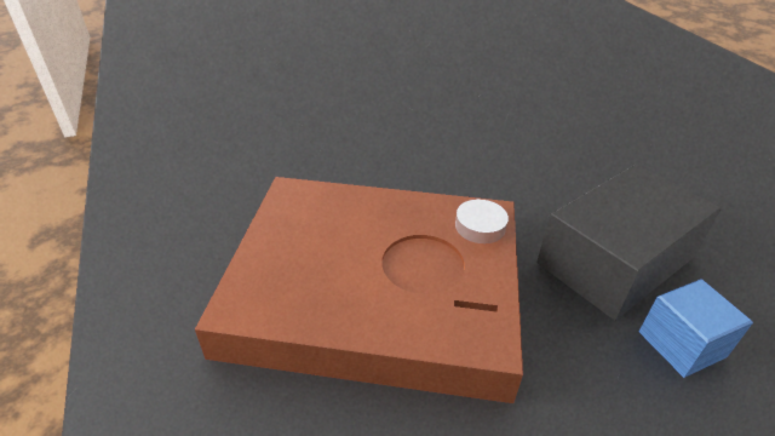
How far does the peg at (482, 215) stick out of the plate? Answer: Approx. 10 millimeters
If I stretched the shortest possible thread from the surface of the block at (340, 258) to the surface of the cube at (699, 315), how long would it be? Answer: Approx. 79 millimeters
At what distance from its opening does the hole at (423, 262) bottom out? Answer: Approx. 3 millimeters
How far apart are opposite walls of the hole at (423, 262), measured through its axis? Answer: Approx. 53 millimeters
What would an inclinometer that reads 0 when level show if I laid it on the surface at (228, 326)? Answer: Approx. 1 deg
